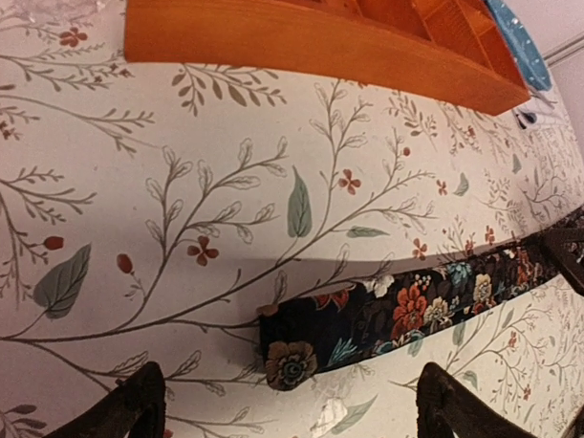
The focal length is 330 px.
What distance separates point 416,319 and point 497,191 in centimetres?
17.3

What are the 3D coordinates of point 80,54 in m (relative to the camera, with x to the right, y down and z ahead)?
(-0.103, -0.080, 0.122)

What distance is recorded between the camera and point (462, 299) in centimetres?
17.9

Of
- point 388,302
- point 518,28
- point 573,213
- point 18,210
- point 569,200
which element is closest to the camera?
point 18,210

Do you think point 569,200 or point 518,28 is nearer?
point 569,200

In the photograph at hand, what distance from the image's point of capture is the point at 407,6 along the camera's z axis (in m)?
0.177

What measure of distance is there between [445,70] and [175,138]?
7.08 inches

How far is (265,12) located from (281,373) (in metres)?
0.147

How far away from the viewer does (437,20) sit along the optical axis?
24.0 cm

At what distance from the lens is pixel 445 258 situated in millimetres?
200

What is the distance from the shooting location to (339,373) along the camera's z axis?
147 mm

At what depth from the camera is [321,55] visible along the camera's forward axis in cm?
16.3

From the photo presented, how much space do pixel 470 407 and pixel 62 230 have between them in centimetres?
14.8

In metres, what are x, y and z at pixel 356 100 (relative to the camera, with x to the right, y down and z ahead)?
(0.040, -0.074, 0.192)

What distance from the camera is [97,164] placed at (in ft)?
0.388

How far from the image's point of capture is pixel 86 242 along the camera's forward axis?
11.1 centimetres

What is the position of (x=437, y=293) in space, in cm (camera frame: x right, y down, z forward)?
(8.2, 4.2, 16.8)

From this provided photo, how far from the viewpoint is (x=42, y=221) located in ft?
0.340

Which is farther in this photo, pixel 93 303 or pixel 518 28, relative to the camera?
pixel 518 28

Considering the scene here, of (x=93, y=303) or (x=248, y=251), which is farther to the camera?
(x=248, y=251)

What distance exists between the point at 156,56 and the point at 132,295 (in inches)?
4.31

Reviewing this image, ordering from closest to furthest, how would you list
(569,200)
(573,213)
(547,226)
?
1. (547,226)
2. (573,213)
3. (569,200)

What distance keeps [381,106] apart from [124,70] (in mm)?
157
